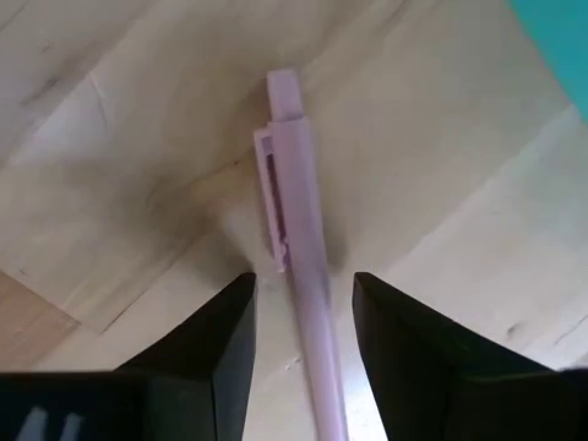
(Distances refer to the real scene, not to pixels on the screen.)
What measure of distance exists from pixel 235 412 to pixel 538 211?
0.362 feet

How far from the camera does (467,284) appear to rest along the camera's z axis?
13.2 cm

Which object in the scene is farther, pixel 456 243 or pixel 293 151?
pixel 456 243

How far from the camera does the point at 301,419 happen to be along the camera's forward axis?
0.14 meters

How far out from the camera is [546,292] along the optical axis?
143 mm

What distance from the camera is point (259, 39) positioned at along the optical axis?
0.09 meters

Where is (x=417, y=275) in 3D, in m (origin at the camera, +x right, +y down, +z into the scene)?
(0.038, 0.017, 0.126)

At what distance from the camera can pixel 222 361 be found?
0.06m

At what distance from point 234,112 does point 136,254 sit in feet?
0.14

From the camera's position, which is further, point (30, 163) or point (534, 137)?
point (534, 137)

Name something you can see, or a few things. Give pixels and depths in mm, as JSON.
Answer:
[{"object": "pale pink pen", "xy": [289, 184], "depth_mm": 101}]

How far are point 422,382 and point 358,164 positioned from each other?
2.29 inches

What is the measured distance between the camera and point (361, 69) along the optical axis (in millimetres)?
99

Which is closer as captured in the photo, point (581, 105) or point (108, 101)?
point (108, 101)

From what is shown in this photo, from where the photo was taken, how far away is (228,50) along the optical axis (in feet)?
0.29

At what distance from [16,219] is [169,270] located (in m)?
0.04

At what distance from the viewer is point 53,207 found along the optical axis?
9.2 centimetres

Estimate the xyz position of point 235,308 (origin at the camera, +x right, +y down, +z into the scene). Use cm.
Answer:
(-1.2, 1.8, 8.1)
